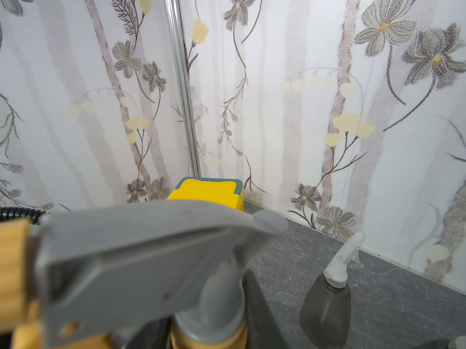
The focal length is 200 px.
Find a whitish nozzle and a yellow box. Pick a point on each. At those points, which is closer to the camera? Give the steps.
Whitish nozzle: pixel (335, 272), depth ~ 32.6 cm
Yellow box: pixel (222, 191), depth ~ 59.0 cm
Compare the depths: 32.6 < 59.0
Answer: whitish nozzle
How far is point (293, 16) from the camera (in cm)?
49.8
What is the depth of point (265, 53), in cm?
57.4
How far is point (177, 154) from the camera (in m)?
0.880
